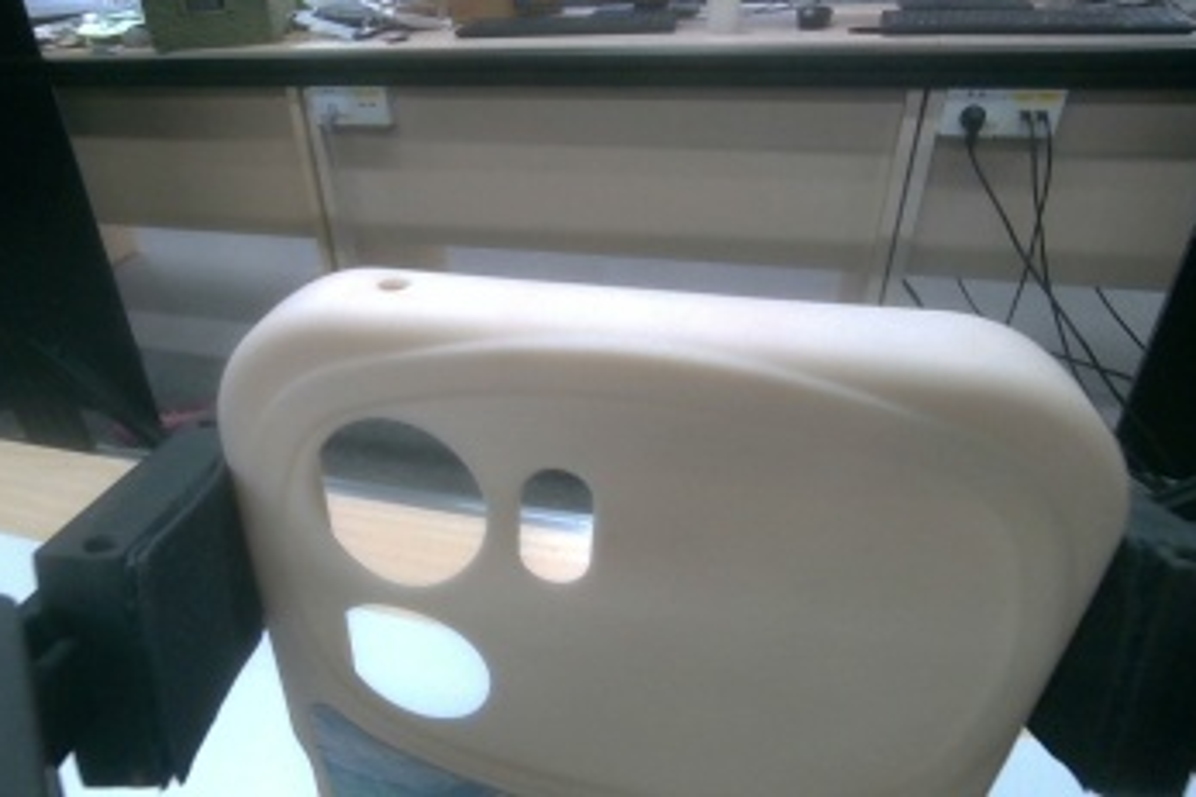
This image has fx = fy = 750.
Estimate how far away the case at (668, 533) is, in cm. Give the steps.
Physical span ≈ 8.4 cm
Edges: (249, 533), (1118, 533)
Span in the image = 1118 - 249 = 869 px
Depth = focal length * physical span / span in the image = 750 * 8.4 / 869 = 7.2 cm
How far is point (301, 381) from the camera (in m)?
0.074
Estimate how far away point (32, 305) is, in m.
1.354
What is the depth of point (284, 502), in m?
0.080
